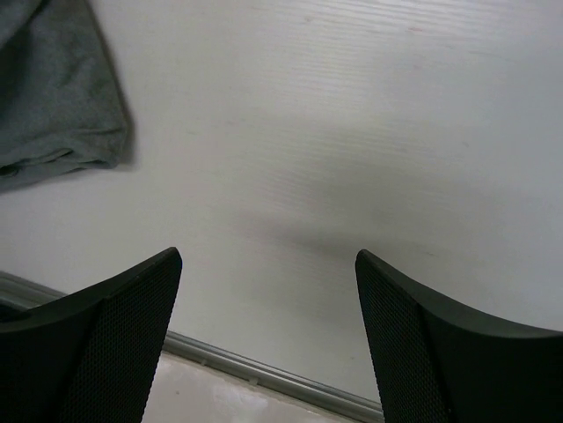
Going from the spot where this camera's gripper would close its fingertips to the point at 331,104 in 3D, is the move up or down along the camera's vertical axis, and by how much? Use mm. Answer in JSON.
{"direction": "up", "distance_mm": 92}

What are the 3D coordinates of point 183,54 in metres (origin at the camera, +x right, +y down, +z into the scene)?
(-0.071, -0.117, 0.247)

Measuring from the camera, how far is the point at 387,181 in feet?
0.781

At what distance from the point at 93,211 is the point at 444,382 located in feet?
1.115

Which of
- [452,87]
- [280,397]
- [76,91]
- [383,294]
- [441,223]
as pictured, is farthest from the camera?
[280,397]

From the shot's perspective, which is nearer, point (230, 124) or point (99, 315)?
point (99, 315)

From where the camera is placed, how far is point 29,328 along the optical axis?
66 millimetres

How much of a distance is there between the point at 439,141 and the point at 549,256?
0.107m

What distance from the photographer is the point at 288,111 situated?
240mm

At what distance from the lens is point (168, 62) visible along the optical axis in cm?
25.3

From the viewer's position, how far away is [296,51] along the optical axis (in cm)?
22.5

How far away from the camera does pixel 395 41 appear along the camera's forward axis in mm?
207

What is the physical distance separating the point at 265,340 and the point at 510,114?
264 millimetres

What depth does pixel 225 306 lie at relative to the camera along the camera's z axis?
0.323 meters

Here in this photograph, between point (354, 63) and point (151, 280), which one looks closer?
point (151, 280)

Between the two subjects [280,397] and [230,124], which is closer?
[230,124]

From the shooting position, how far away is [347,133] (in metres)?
0.234

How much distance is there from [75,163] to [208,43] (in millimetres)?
163

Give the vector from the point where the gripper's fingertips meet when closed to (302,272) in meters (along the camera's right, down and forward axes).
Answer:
(0.023, 0.030, 0.136)

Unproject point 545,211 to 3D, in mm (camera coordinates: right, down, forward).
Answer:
(168, -3, 216)

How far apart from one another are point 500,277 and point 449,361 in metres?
0.210

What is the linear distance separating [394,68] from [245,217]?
152 mm

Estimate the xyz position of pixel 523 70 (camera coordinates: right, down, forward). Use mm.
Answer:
(138, -83, 194)

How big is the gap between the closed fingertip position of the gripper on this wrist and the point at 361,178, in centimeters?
12.1

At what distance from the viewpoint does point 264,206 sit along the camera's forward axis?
10.77 inches

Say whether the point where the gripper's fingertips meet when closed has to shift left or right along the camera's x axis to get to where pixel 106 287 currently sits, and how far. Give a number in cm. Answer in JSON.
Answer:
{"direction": "left", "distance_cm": 4.4}

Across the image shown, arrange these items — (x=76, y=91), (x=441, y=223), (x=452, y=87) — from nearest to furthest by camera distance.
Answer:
(x=452, y=87)
(x=441, y=223)
(x=76, y=91)
